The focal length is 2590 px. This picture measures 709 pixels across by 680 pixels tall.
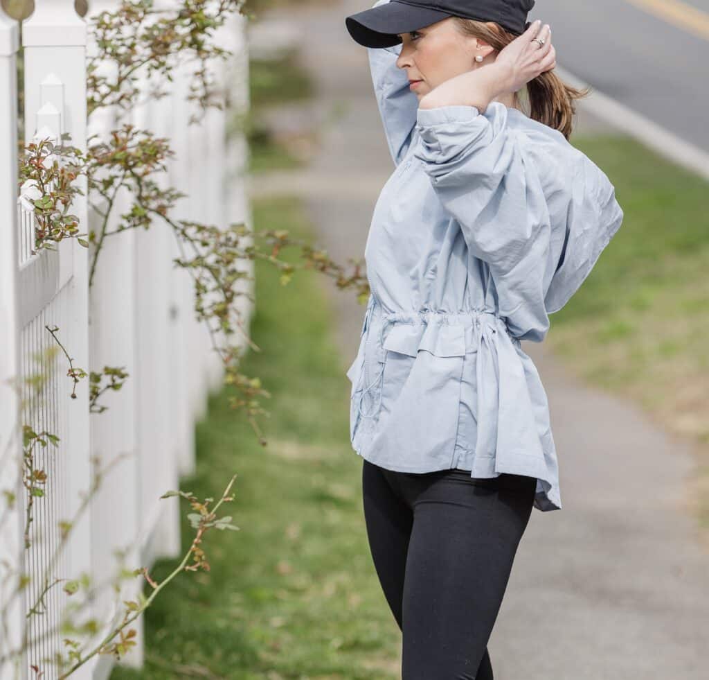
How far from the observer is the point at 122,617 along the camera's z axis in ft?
23.5

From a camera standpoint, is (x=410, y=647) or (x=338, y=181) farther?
(x=338, y=181)

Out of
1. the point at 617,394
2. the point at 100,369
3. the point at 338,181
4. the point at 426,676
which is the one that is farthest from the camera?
the point at 338,181

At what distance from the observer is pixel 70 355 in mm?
5699

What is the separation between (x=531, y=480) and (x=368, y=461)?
40cm

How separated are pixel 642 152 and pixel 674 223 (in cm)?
755

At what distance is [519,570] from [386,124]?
13.9 ft

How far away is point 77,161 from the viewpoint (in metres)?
5.64

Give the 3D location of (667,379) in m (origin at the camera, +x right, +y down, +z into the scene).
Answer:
(1.76, 0.22, 14.54)

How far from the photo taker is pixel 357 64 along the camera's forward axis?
51.2 m

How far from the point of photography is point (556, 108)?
518 cm

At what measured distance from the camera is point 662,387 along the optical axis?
1436 centimetres

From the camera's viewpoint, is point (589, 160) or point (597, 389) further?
point (597, 389)

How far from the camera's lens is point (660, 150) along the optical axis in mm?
27750

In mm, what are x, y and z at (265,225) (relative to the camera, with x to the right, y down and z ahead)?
(-814, -1045, 23703)

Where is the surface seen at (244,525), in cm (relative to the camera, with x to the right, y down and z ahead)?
(-45, 76, 1057)

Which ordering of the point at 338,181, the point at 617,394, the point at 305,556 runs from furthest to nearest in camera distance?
the point at 338,181 > the point at 617,394 > the point at 305,556

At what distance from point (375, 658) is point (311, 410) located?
6.00 metres

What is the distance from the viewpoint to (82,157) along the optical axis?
5.30 m

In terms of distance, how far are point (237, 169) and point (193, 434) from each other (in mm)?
3824

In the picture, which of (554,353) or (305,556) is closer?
(305,556)

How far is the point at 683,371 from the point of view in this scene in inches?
576

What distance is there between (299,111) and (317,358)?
23301 millimetres
